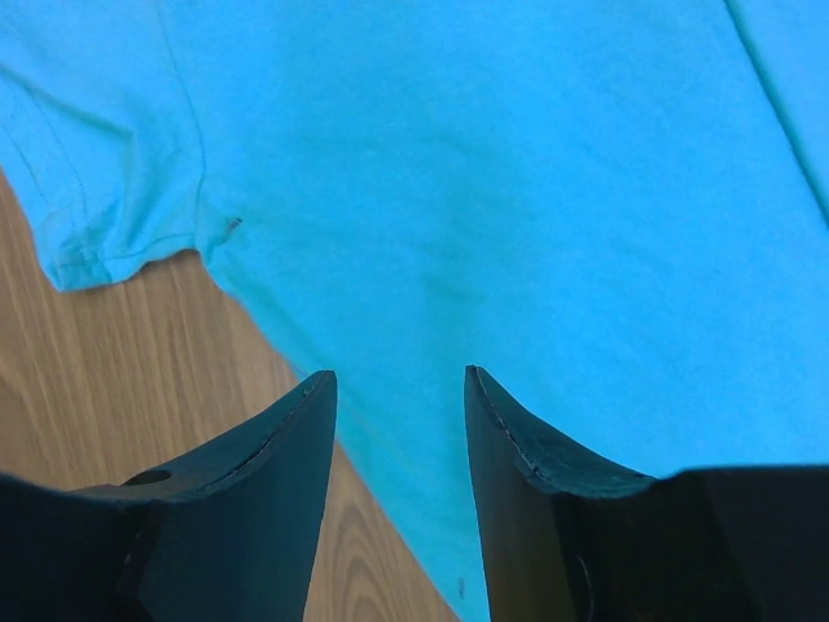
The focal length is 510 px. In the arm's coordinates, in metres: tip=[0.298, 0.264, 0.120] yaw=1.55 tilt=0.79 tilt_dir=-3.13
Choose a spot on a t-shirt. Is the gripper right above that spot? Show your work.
T-shirt: at (562, 195)
Spot straight below the gripper: (413, 339)
Offset right in the picture ~ 0.068 m
Offset up in the picture ~ 0.065 m
Picture right, in the arm's axes = (cos(yaw), sin(yaw)) = (cos(1.55), sin(1.55)) = (0.021, 1.000)
Picture up, in the arm's axes = (-sin(yaw), cos(yaw)) = (-1.000, 0.021)
Move = offset right * picture right + offset up * picture up = 0.068 * (0.021, 1.000) + 0.065 * (-1.000, 0.021) = (-0.064, 0.069) m
Target = tip + move = (0.298, 0.264) + (-0.064, 0.069) = (0.234, 0.333) m
Length of the move = sqrt((-0.064)**2 + 0.069**2) = 0.094 m
Lined up (within 0.02 m)? 0.094 >= 0.02, so no
